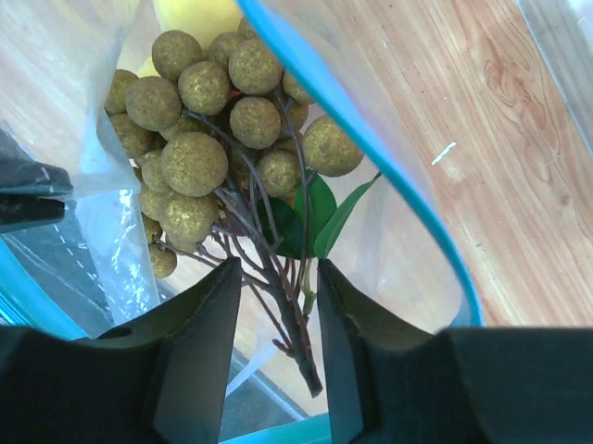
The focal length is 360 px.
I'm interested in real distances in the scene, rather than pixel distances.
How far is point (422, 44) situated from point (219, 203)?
0.223 m

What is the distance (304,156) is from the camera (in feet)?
0.524

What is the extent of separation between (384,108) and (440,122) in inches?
2.05

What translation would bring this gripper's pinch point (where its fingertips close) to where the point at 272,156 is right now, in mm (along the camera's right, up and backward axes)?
(-3, 47, -11)

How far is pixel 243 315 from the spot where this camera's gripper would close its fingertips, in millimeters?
263

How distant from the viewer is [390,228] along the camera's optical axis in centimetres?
35.3

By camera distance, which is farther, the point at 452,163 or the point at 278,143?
the point at 452,163

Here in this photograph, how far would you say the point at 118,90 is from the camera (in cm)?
16.7

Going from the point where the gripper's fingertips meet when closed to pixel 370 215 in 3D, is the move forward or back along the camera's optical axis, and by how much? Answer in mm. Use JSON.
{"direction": "forward", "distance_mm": 197}

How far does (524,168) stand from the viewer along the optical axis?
1.082 ft

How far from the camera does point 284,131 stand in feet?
0.540

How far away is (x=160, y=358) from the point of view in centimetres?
5.9

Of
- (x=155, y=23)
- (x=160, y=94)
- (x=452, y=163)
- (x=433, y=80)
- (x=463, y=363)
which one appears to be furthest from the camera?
(x=452, y=163)

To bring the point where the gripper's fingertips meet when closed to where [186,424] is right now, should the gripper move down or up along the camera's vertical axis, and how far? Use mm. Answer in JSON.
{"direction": "down", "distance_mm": 23}

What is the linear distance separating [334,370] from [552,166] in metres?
0.344

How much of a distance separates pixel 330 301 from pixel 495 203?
30.8cm

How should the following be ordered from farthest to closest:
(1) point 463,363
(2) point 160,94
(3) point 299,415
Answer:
(3) point 299,415 → (2) point 160,94 → (1) point 463,363

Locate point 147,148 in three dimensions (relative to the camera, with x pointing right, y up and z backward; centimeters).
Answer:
(-6.9, 3.3, -16.9)

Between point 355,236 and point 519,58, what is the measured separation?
0.203 m

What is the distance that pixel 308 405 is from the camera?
45.4cm

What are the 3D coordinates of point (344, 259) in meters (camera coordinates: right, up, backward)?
(0.051, -0.040, -0.366)

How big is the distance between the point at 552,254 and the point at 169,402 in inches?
16.60

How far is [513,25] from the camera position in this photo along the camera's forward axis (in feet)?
0.919

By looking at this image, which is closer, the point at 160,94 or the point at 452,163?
the point at 160,94

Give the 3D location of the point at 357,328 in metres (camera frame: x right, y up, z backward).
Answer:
(0.013, -0.023, -0.076)

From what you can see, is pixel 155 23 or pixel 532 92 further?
pixel 532 92

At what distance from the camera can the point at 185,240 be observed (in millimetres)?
172
